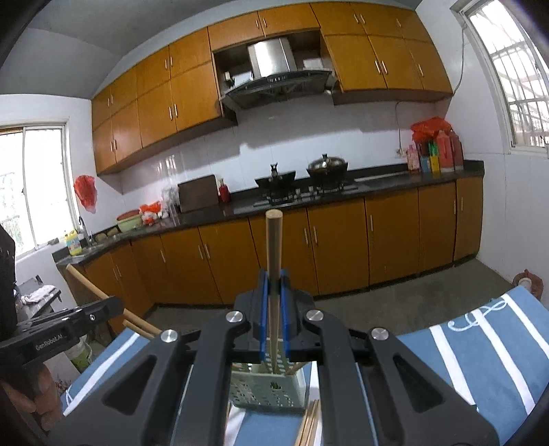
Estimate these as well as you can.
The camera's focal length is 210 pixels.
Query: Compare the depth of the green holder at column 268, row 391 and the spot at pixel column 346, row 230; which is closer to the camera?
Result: Going with the green holder at column 268, row 391.
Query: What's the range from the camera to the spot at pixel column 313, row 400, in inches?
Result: Approximately 10 inches.
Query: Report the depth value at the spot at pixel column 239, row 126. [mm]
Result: Around 1755 millimeters.
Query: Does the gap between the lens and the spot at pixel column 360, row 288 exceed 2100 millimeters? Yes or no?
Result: No.
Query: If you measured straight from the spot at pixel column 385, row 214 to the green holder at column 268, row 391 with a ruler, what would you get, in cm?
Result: Just about 130 centimeters.
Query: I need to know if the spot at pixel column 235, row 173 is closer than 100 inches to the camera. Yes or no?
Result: Yes.
